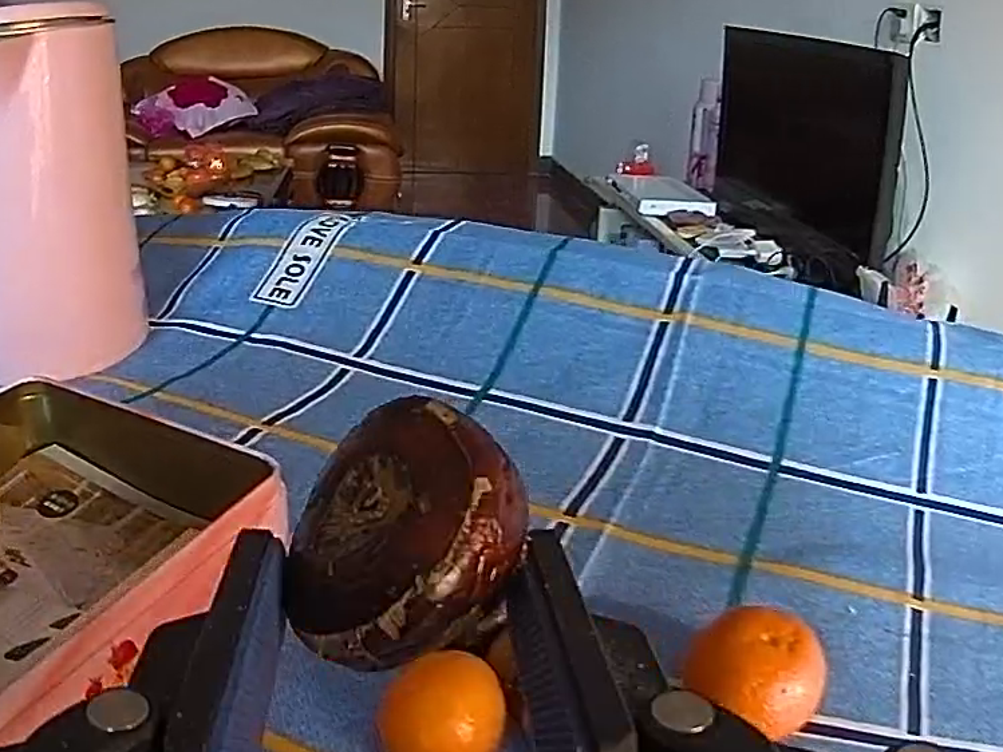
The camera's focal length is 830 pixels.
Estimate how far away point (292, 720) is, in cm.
23.6
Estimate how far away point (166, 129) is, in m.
3.400
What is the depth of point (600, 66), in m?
3.649
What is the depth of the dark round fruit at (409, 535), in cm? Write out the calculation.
Actual size ≈ 3.8 cm
Edges: (349, 665), (466, 416)
Apparent size = √((466 − 349)² + (665 − 416)²) = 275 px
Distance = focal length × actual size / apparent size = 830 × 3.8 / 275 = 11.5 cm
